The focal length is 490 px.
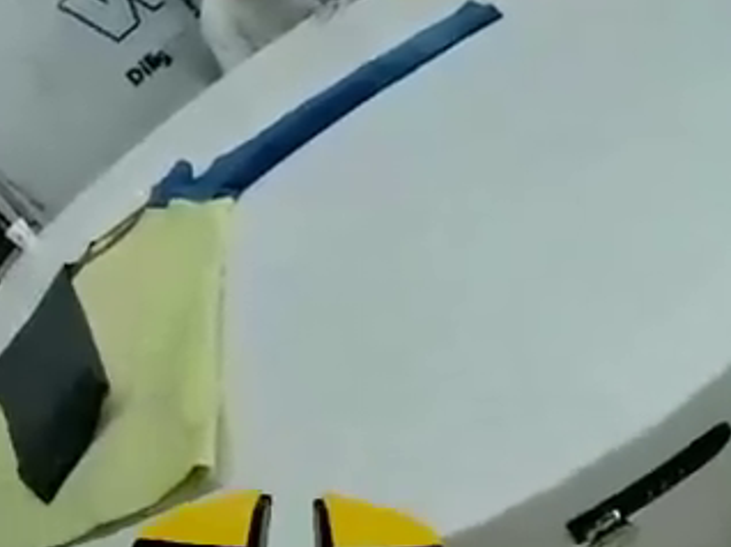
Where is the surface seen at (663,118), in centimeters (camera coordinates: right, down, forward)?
(14.0, -6.9, 18.6)

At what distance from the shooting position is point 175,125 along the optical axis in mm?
962

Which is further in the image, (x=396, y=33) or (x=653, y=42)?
(x=396, y=33)

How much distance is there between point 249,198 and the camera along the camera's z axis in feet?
1.24

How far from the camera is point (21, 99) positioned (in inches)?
89.14

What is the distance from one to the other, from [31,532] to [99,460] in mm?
69

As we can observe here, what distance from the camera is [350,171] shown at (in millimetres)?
312

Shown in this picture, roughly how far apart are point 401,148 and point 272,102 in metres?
0.34

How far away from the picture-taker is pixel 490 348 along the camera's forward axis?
160 millimetres

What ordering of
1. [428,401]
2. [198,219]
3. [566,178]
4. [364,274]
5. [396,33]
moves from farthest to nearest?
[396,33] > [198,219] > [364,274] > [566,178] > [428,401]

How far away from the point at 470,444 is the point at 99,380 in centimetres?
24.4

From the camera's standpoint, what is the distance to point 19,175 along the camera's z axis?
2.42m

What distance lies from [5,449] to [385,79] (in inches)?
17.76

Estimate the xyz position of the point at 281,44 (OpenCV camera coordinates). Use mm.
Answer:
(-167, -501, 969)

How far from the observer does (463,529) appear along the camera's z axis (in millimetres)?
120

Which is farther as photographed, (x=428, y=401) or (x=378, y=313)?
(x=378, y=313)

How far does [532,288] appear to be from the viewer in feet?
0.55

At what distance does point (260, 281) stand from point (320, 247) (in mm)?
41

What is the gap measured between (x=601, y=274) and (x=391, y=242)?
4.16 inches

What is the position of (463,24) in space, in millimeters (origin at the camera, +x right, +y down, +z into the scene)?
(99, -228, 405)

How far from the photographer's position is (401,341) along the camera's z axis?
7.25 inches

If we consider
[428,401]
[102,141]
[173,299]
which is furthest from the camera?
[102,141]
